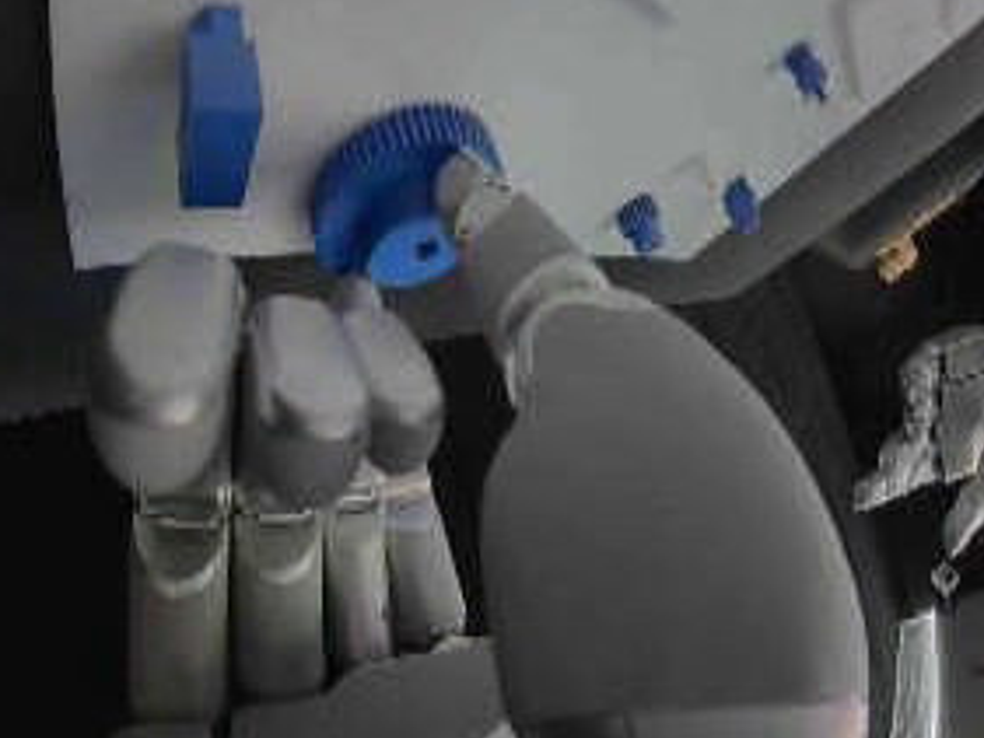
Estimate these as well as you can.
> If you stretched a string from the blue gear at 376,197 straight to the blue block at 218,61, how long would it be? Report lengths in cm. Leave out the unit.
5.8
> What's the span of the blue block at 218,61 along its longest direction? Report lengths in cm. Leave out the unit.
3.1
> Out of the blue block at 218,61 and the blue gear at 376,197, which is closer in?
blue block
